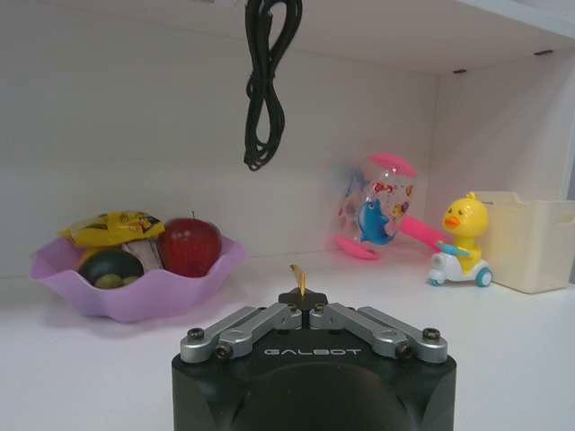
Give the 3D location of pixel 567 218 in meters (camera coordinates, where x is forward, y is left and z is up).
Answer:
(0.447, -0.365, 0.000)

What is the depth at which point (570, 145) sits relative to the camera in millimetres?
476

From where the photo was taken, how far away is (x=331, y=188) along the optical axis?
598mm

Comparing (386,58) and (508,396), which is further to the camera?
(386,58)

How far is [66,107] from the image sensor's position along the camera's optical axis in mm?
421

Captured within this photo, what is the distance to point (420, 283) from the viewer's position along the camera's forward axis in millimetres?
474

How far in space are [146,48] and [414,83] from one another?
452 mm

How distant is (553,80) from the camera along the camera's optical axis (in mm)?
487

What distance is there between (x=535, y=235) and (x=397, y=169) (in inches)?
7.96

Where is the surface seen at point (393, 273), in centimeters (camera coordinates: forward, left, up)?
(51.6, -16.3, -8.1)

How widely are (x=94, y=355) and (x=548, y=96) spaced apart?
0.633 metres

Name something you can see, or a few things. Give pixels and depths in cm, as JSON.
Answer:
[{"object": "yellow duck toy", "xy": [461, 240], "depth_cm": 47.7}]

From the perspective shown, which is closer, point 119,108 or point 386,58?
point 119,108

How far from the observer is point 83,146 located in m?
0.435

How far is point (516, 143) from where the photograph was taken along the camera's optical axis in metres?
0.537

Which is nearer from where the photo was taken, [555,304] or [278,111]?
[278,111]

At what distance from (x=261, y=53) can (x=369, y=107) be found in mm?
395

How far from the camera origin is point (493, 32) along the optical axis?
43.0 centimetres
